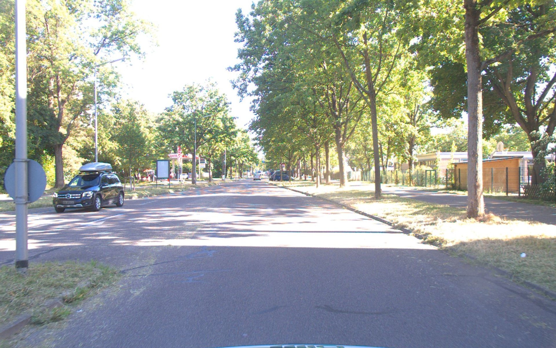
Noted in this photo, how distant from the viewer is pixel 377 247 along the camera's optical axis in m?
9.75

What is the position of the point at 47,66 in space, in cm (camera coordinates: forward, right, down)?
(3594, -1810, -768)

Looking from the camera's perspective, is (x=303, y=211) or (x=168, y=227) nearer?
(x=168, y=227)

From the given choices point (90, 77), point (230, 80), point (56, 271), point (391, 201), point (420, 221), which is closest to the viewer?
point (56, 271)

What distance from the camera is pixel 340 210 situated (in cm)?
1965

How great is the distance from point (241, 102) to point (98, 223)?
69.8ft

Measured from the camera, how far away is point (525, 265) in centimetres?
727

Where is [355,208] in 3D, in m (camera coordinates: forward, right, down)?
(19.83, 3.08, 1.51)

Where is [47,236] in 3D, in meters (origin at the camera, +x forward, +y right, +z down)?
(11.73, -5.91, 1.55)

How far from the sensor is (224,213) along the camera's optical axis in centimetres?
1788

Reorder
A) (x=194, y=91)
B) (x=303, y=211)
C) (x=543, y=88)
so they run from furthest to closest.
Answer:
(x=194, y=91)
(x=543, y=88)
(x=303, y=211)

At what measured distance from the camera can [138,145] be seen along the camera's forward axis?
37.5 m

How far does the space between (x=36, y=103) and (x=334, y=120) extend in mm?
24196

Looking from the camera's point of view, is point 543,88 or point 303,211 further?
point 543,88

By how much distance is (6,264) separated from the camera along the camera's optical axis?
724 cm

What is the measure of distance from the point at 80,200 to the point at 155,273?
1506 centimetres

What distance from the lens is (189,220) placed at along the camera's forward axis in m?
15.0

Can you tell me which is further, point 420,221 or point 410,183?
point 410,183

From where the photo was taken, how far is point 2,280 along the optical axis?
5.93 metres

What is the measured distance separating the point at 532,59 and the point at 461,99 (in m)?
6.07

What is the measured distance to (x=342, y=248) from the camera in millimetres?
9549

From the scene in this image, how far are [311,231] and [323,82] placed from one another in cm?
2179

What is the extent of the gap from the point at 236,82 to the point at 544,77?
20.1 metres
